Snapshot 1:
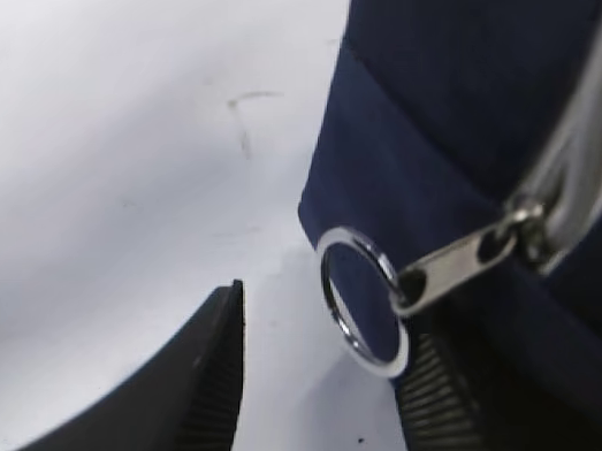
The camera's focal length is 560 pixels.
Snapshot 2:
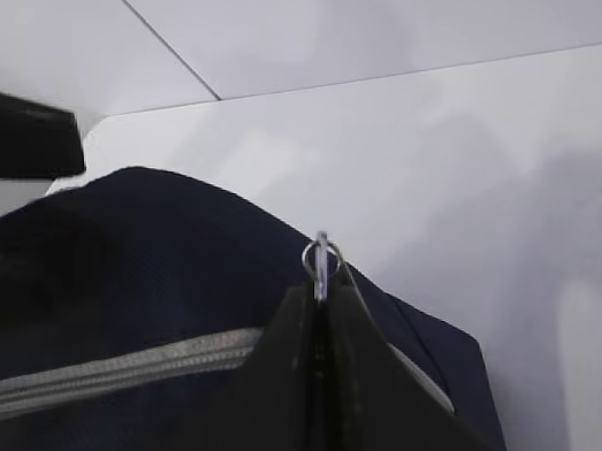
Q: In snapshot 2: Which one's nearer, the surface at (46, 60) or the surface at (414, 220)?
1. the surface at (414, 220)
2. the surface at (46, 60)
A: 1
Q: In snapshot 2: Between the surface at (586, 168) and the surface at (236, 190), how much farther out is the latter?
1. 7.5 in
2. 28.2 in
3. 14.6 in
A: 1
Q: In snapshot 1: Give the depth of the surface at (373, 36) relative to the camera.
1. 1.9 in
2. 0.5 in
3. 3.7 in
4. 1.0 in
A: 3
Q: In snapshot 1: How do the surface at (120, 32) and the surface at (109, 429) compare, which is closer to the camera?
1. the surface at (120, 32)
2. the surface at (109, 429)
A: 2
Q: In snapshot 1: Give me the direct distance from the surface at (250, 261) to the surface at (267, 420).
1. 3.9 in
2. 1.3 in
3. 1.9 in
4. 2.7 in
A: 3
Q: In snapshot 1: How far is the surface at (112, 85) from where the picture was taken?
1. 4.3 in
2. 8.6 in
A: 2
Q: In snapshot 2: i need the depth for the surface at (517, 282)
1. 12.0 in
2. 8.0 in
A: 1
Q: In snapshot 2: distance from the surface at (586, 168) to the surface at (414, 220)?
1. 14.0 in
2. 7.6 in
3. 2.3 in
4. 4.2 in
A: 4
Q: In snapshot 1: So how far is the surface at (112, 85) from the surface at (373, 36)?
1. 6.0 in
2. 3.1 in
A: 1
